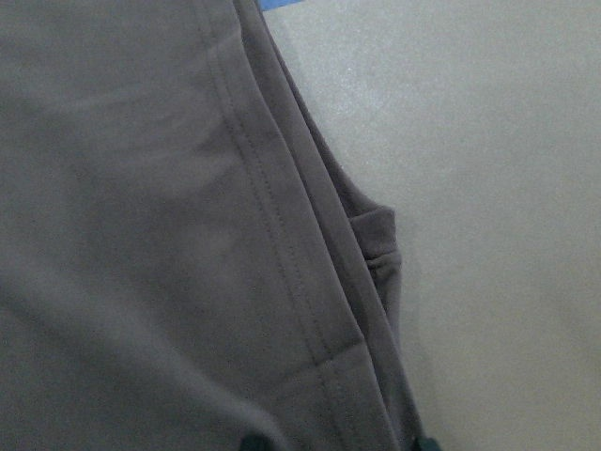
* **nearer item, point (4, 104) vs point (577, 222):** point (577, 222)
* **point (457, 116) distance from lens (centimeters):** 19.2
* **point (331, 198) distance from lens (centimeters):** 17.7
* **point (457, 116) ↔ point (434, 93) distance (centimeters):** 1.5
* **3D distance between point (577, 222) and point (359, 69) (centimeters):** 11.4
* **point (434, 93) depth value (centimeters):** 19.6
